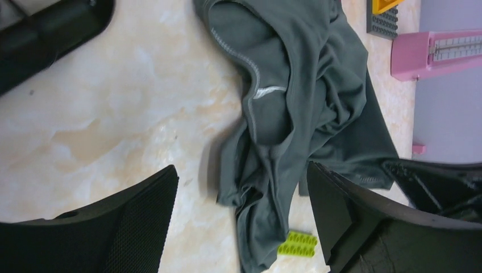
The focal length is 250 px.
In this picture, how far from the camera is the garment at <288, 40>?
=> 0.264 meters
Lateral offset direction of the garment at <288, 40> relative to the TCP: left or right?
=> right
